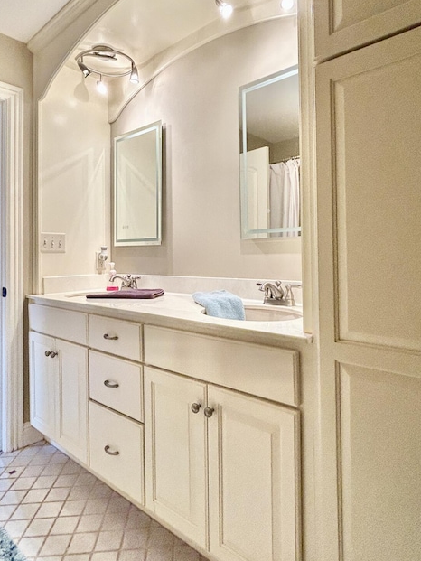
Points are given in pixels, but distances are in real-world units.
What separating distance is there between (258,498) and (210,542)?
11.7 inches

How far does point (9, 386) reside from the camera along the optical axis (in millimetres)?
2163

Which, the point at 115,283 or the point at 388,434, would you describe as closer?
the point at 388,434

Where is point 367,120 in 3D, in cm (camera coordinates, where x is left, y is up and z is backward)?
(-38, 39, -80)

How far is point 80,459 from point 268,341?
1.30 m

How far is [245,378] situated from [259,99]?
137 centimetres

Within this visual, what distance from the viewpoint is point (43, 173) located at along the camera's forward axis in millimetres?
2121

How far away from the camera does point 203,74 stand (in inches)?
74.5

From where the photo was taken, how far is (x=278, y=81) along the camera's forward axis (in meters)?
1.60

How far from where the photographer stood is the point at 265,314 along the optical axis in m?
1.57

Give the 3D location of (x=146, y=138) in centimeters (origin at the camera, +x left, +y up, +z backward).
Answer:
(42, 94, -219)

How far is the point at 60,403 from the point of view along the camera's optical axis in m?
1.90

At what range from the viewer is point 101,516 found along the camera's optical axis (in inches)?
63.2

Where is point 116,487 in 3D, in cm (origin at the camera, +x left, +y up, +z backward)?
(41, -89, -158)

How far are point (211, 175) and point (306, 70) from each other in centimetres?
99

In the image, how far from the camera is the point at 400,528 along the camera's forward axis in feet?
2.69

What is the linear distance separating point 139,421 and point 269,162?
1.31m

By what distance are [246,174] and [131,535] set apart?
1.68 meters

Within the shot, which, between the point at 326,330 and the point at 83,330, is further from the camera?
the point at 83,330

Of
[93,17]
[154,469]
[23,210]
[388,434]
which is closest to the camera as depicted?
[388,434]

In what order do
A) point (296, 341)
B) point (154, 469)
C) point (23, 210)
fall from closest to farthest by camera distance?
point (296, 341), point (154, 469), point (23, 210)

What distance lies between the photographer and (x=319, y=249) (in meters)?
0.91

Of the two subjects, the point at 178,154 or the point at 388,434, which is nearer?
the point at 388,434
